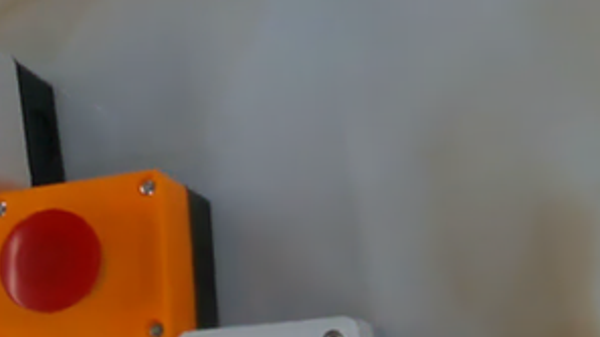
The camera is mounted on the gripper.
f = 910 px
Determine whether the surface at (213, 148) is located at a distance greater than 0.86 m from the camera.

Nope

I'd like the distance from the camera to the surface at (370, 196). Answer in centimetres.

~42.3 cm

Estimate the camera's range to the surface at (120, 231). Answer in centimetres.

~37.6 cm

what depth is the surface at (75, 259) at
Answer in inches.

~14.0 in

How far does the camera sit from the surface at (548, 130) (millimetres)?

~410 mm

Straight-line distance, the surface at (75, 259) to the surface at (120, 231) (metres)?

~0.025 m

